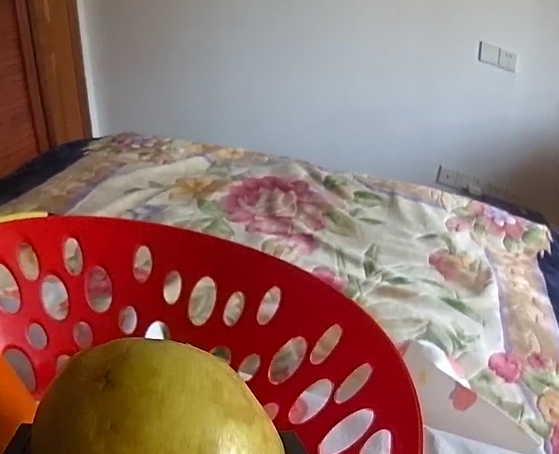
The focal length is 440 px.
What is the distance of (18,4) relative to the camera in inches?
36.76

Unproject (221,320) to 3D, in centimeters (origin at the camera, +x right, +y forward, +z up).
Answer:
(-3.1, 23.1, -5.0)

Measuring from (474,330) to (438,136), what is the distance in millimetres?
1282

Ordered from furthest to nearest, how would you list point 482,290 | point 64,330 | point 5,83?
point 5,83
point 482,290
point 64,330

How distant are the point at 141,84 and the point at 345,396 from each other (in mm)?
2168

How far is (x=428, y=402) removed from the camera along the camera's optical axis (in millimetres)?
425

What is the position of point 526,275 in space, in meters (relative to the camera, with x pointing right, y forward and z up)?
(0.613, 0.944, -0.078)

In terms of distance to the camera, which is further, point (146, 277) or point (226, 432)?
point (146, 277)

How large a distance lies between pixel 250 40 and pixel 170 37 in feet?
1.254

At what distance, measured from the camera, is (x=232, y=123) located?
81.25 inches

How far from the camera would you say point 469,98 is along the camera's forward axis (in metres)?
1.715

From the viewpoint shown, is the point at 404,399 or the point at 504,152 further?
the point at 504,152

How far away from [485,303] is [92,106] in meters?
2.116

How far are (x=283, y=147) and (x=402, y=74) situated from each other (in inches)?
26.36

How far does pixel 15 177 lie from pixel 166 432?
3.840ft

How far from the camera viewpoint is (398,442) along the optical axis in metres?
0.127

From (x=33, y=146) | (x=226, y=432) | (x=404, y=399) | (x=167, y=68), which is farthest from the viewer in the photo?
(x=167, y=68)

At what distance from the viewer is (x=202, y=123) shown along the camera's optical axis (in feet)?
6.898

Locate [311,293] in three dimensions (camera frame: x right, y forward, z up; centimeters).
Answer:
(1.6, 20.8, -3.1)

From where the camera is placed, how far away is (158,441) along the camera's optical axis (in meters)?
0.069

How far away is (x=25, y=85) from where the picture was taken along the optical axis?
41.10 inches

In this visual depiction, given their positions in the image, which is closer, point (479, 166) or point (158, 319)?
point (158, 319)

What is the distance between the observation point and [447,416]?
39.2 cm
